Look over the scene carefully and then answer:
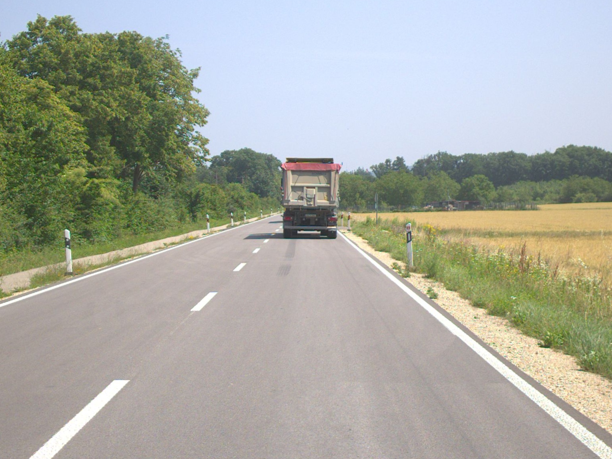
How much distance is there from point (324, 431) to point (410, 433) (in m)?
0.58

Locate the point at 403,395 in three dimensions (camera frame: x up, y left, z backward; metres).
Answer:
(-1.34, -0.79, -11.13)

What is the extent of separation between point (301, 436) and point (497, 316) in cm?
1120

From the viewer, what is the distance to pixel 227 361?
13.5 metres

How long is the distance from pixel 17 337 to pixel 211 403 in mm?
6461

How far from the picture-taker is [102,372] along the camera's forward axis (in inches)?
498

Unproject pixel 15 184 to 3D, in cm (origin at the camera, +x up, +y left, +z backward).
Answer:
(146, 956, -4508)

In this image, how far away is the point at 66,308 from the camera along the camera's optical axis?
825 inches

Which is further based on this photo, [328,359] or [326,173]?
[326,173]

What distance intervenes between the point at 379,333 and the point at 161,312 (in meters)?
4.21

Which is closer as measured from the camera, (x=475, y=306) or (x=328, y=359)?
(x=328, y=359)

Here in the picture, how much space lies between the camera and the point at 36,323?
18688 millimetres

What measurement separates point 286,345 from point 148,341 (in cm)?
158

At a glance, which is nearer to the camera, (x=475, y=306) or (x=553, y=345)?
(x=553, y=345)

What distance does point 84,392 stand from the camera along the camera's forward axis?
1133cm

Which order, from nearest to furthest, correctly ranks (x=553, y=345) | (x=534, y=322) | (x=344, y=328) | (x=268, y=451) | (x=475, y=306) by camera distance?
1. (x=268, y=451)
2. (x=553, y=345)
3. (x=344, y=328)
4. (x=534, y=322)
5. (x=475, y=306)

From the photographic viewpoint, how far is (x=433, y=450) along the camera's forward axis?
8.61 m

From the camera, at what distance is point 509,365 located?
13.3 m

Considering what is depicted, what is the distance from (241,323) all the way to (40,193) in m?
31.4

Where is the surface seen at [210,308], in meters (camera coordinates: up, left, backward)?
(-1.16, 1.39, -20.08)

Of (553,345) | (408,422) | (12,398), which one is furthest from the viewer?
(553,345)

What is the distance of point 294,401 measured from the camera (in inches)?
426

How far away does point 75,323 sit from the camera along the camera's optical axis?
59.9 ft
